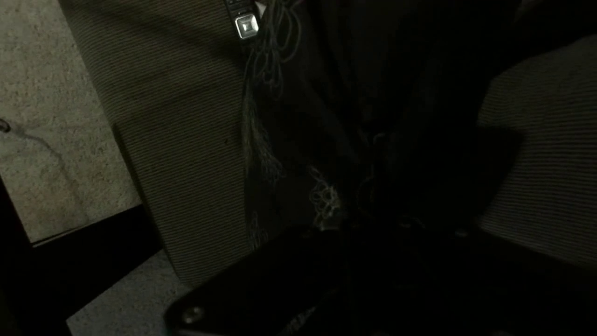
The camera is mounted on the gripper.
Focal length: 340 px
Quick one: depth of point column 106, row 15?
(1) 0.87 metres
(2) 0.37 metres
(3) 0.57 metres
(3) 0.57 metres

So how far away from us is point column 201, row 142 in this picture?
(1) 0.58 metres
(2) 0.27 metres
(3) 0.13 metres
(1) 0.58 metres

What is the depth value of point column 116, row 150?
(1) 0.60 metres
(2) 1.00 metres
(2) 1.00 metres

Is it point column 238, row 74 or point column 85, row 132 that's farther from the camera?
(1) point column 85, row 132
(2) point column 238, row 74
(1) point column 85, row 132

